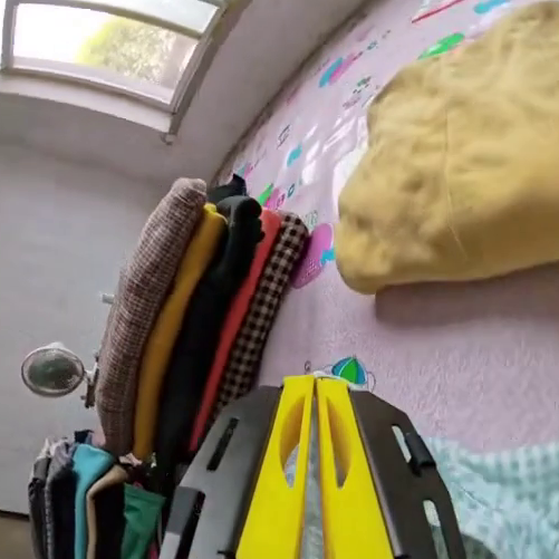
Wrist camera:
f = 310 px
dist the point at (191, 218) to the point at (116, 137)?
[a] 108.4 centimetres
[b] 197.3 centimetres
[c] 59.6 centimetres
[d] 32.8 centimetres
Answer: b
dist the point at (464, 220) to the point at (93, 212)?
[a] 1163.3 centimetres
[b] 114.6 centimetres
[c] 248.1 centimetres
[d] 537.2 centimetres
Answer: c
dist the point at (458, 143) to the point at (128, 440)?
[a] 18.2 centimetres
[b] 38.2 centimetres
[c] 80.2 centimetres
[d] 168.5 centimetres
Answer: c
